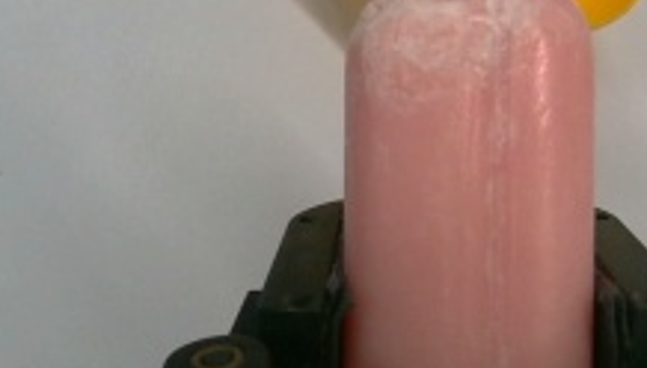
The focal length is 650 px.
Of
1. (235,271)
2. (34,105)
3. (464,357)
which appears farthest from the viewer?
(34,105)

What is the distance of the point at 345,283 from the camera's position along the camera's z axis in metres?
0.079

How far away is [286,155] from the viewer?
8.40 inches

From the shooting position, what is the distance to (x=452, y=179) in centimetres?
6.8

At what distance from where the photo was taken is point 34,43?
0.235 meters

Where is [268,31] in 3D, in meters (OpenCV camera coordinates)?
(-0.018, -0.052, 0.227)

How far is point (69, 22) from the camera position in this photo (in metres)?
0.236

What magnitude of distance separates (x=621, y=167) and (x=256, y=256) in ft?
0.396

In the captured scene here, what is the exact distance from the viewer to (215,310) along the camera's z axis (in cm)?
20.1

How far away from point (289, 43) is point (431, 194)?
6.49 inches

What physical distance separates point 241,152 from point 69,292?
6.8cm

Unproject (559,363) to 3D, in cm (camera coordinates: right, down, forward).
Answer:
(2.6, 2.0, 6.9)

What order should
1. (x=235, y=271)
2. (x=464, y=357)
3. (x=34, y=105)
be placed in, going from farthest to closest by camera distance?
(x=34, y=105), (x=235, y=271), (x=464, y=357)

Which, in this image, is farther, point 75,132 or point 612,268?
point 75,132

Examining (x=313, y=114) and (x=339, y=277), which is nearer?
(x=339, y=277)

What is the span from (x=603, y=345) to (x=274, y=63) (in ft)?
0.559

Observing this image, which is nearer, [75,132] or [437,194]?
[437,194]

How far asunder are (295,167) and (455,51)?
0.147 meters

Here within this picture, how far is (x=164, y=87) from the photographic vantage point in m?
0.225

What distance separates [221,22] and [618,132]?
5.49 inches

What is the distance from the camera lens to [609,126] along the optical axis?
205 mm

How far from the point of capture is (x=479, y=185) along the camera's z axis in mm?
68

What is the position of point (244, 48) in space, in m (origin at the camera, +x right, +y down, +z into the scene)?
(-0.026, -0.046, 0.226)
